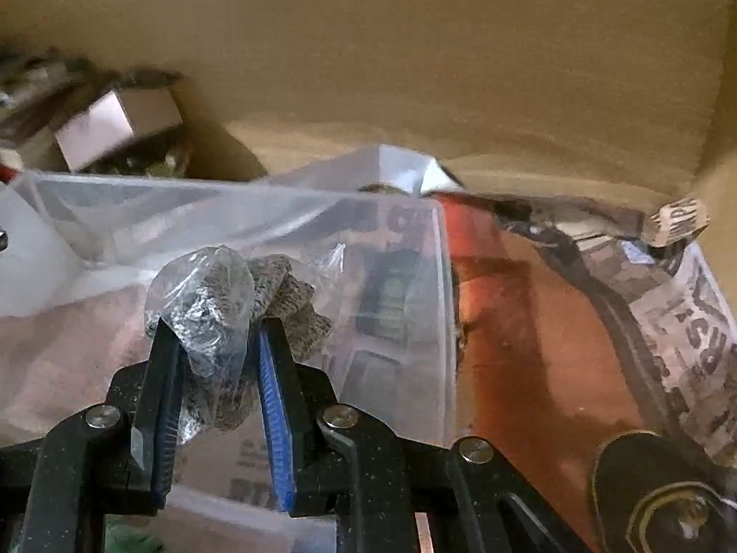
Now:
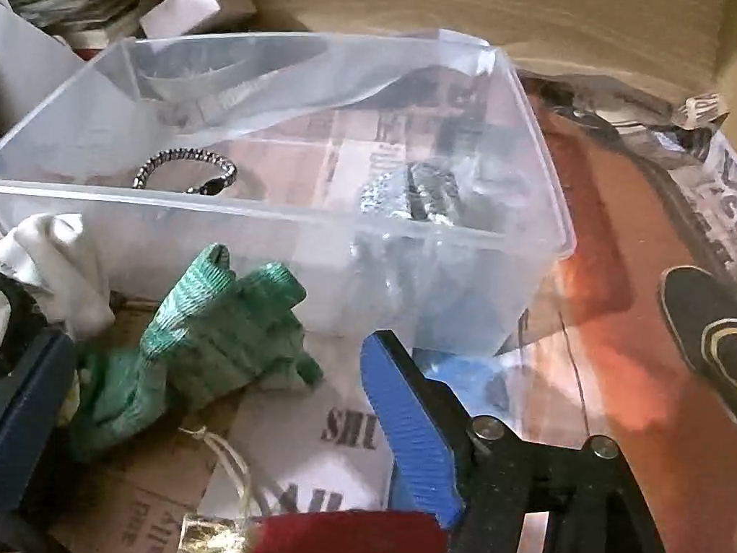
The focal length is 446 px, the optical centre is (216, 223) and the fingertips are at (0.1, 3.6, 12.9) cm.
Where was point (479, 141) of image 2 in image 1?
[410, 287]
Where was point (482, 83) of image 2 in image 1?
[424, 204]
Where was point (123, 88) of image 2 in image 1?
[37, 214]
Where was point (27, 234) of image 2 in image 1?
out of view
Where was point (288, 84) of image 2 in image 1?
[206, 217]
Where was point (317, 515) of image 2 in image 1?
out of view
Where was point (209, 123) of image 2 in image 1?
[122, 260]
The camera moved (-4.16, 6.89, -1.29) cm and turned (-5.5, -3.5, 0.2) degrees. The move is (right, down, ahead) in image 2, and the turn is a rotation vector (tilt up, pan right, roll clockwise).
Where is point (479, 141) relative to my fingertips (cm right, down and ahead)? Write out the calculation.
Same point in image 1: (410, 287)
Lens distortion: too large to triangulate
Depth ≈ 25.0 cm
Right of the camera ≈ 17.1 cm
Down from the camera ≈ -5.4 cm
From the fingertips = (right, down, depth) - fingertips = (17.1, -5.4, 25.0) - (0.1, 3.6, 12.9) = (17.0, -9.0, 12.1) cm
Is that point where the fingertips would close? no
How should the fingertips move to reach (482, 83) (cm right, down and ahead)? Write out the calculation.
Same point in image 1: (424, 204)
Lens distortion: too large to triangulate
Depth ≈ 22.6 cm
Right of the camera ≈ 16.2 cm
Down from the camera ≈ -8.5 cm
From the fingertips = (right, down, depth) - fingertips = (16.2, -8.5, 22.6) - (0.1, 3.6, 12.9) = (16.1, -12.1, 9.7) cm
Is that point where the fingertips would close? no
